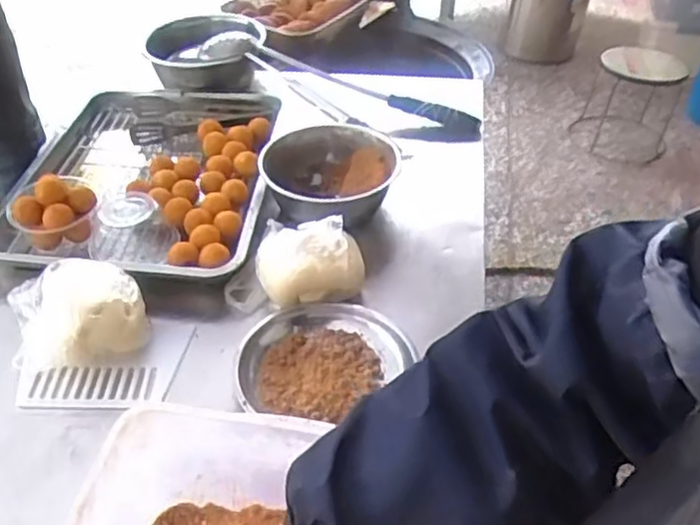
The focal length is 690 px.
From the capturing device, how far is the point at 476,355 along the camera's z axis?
36.3 cm

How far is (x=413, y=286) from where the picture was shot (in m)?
0.854

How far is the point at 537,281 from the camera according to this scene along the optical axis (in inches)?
83.98

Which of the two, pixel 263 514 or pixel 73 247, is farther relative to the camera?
pixel 73 247

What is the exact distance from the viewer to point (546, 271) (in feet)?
7.127

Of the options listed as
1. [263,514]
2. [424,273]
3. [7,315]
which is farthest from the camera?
[424,273]

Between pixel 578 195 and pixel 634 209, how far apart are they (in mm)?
191

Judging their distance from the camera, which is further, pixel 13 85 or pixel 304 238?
pixel 13 85

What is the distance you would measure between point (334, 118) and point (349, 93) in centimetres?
6.0

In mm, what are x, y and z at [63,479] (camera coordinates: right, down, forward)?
(-261, 198, 604)

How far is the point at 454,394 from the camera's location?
0.353 metres

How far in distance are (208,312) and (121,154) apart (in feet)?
1.138

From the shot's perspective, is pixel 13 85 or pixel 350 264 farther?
pixel 13 85

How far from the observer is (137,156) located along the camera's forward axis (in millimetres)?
1051

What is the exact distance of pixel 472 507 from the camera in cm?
33.6

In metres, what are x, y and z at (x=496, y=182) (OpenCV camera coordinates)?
(0.535, -0.296, 2.589)

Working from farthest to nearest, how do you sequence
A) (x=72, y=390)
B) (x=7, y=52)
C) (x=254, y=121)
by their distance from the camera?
1. (x=7, y=52)
2. (x=254, y=121)
3. (x=72, y=390)

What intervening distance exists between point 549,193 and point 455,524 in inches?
93.81

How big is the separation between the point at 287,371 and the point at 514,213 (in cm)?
186.6

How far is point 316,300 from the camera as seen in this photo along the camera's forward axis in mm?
776

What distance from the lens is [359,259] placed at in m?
0.804

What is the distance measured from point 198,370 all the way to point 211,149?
0.401 m

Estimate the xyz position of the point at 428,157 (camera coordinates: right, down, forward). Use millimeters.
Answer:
(123, -167, 1103)
